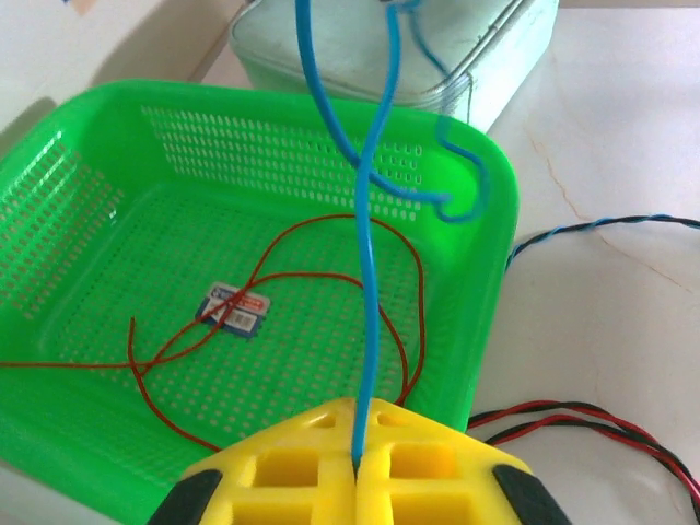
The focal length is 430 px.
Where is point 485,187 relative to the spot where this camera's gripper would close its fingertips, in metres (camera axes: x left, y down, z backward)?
(-0.076, -0.078, -0.154)

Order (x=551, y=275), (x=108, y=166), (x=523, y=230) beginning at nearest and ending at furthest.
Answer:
1. (x=551, y=275)
2. (x=523, y=230)
3. (x=108, y=166)

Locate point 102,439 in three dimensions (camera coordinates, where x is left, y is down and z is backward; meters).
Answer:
(0.138, 0.098, -0.236)

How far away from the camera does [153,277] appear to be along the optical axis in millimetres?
364

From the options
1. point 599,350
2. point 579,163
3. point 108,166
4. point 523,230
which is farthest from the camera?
point 108,166

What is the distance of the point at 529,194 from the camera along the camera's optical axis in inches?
13.57

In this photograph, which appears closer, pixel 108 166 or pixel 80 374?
pixel 80 374

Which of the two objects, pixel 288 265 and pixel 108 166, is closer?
pixel 288 265

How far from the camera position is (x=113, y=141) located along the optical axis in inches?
14.81

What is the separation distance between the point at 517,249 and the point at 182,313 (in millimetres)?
264

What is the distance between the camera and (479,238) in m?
0.23

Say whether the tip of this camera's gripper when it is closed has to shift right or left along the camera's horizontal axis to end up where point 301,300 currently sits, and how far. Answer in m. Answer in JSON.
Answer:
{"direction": "left", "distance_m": 0.039}

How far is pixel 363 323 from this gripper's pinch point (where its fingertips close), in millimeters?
217

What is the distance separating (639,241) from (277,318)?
0.888 feet

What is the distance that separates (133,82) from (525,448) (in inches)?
15.63

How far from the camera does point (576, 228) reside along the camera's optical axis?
321 millimetres

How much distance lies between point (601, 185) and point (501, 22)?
0.15 m

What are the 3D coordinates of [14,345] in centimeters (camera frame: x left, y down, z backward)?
(26.0, 6.4, -32.9)

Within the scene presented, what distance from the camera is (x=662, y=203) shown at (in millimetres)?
320

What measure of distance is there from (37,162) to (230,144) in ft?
0.50

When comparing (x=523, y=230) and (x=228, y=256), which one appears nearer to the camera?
(x=523, y=230)

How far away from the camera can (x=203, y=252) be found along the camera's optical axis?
36.8 centimetres

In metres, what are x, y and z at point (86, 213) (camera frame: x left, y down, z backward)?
(0.234, -0.043, -0.378)

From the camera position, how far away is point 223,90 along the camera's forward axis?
0.32 meters

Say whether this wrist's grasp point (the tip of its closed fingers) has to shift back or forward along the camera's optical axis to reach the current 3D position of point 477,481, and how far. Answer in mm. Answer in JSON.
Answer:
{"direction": "back", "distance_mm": 34}

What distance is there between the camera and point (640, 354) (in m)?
0.27

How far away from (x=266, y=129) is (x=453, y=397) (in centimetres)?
23.4
